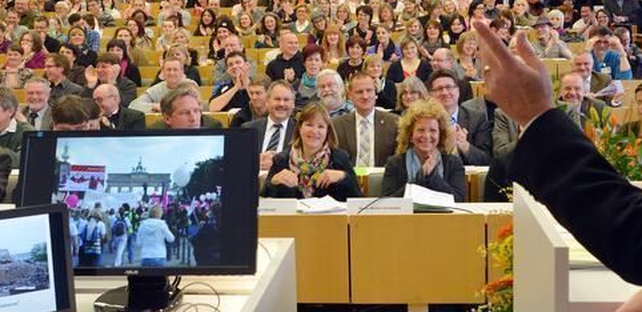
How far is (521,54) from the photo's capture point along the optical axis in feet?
4.18

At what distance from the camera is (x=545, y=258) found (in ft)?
5.18

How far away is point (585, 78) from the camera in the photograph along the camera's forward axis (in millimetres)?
6574

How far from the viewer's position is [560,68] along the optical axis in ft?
23.0

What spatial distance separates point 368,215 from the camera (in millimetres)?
3534

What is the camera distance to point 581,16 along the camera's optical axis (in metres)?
10.7

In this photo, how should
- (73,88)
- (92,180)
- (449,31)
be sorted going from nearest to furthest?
(92,180), (73,88), (449,31)

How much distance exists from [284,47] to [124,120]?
243 centimetres

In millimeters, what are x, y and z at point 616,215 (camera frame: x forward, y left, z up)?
(1061, -353, -71)

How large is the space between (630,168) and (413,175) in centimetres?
191

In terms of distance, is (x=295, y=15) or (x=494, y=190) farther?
(x=295, y=15)

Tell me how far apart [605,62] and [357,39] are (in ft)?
7.08

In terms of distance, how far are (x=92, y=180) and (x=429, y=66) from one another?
19.1ft

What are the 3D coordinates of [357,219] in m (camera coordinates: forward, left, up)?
(3.53, -0.15, -0.25)

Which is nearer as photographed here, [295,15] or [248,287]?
[248,287]

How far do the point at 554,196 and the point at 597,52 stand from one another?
22.8 ft

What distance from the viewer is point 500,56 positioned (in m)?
1.18

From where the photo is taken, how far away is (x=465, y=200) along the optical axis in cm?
435

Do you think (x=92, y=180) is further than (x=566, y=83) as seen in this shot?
No

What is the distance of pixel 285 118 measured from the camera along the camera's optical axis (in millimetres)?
5133

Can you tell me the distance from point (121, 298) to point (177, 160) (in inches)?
13.8

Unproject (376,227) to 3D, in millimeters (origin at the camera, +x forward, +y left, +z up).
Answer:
(3525, -220, -282)

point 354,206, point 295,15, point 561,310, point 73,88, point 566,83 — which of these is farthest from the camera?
point 295,15
